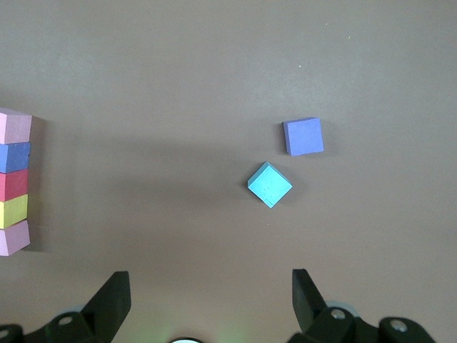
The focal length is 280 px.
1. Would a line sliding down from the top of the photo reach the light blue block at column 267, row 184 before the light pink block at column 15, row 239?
yes
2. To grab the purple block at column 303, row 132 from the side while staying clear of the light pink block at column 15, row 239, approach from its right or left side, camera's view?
right
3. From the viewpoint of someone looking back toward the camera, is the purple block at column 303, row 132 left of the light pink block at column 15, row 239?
yes
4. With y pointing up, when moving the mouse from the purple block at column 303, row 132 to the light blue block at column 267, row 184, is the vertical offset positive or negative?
negative
